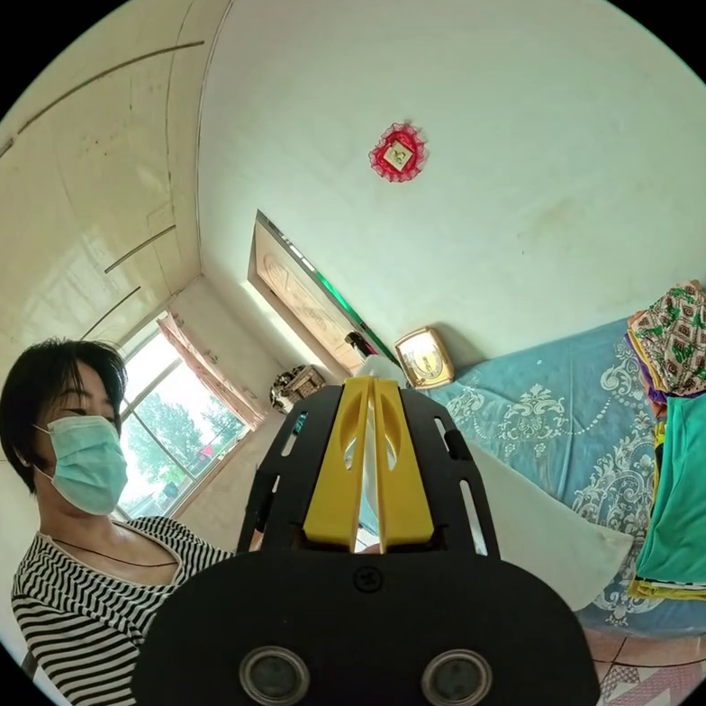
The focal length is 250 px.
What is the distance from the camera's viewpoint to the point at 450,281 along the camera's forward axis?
1.27 metres

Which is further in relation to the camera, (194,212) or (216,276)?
(216,276)

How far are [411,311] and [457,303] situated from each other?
0.35 metres

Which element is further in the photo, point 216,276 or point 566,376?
point 216,276

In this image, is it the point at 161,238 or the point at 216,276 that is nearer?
the point at 161,238

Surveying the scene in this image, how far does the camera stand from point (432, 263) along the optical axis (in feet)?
4.20

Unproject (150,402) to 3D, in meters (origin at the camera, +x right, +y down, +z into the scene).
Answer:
(-3.255, 0.673, 3.238)

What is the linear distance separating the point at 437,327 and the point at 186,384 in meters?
3.77

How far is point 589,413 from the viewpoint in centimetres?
58.9

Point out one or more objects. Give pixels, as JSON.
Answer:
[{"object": "garment", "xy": [547, 531]}]

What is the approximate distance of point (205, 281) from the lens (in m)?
3.74

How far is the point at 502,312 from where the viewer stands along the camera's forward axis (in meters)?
1.16

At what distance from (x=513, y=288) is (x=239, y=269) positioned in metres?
2.87

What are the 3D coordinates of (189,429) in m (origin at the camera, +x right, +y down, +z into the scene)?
(-2.548, 1.094, 3.308)

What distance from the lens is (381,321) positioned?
73.59 inches

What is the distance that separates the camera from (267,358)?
148.21 inches

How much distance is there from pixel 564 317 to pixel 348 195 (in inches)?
51.49

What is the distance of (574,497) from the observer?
1.420 feet
